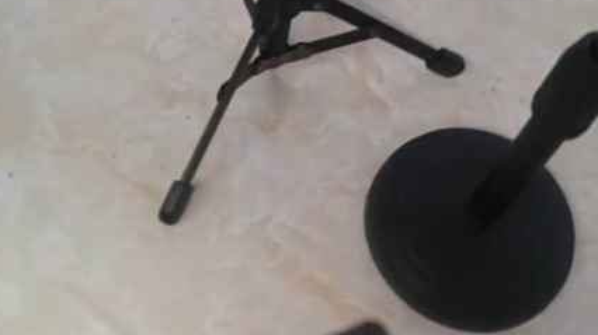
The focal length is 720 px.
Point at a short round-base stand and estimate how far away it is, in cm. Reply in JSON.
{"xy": [476, 278], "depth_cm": 33.2}
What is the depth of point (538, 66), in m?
0.430
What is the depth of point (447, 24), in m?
0.439
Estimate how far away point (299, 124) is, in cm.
38.4
